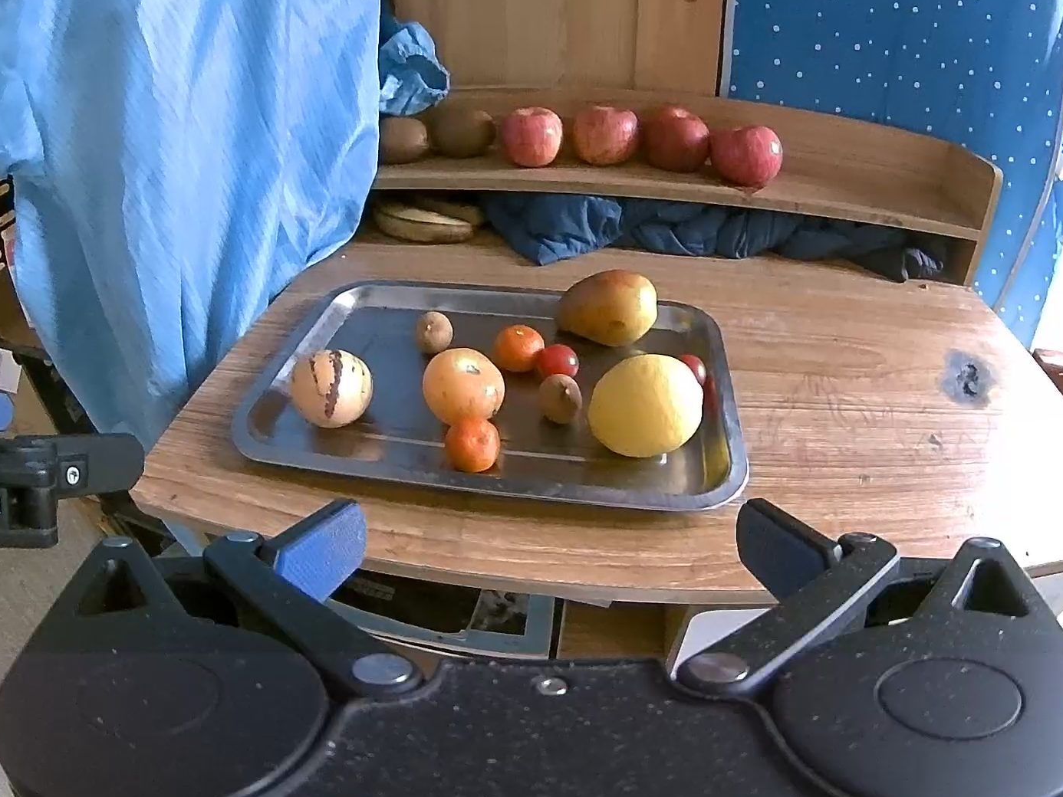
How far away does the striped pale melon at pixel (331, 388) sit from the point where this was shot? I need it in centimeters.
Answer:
30.8 centimeters
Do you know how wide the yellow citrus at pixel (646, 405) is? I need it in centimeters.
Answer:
6.4 centimeters
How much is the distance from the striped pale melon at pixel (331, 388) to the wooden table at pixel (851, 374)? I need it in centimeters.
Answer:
35.9 centimeters
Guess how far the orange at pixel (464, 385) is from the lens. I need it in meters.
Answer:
0.320 meters
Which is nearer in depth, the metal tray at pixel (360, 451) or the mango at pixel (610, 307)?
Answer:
the metal tray
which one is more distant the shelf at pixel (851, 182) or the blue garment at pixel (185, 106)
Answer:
the shelf
